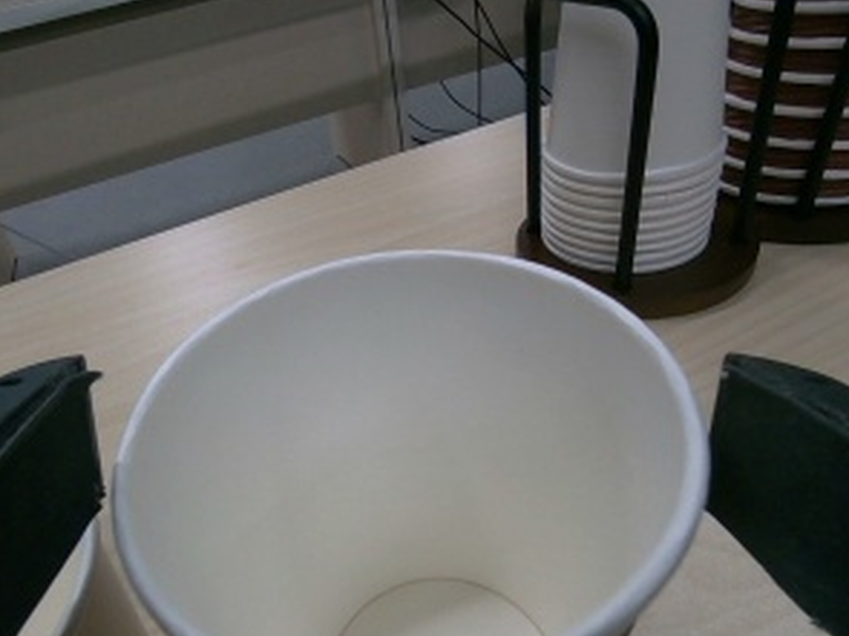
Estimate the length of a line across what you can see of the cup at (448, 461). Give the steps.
Physical span ≈ 7.7 cm
Opposite edges: (119, 461), (706, 461)
Apparent span = 706 - 119 = 587 px
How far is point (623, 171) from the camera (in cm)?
25.1
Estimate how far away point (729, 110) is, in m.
0.296
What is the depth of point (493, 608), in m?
0.152
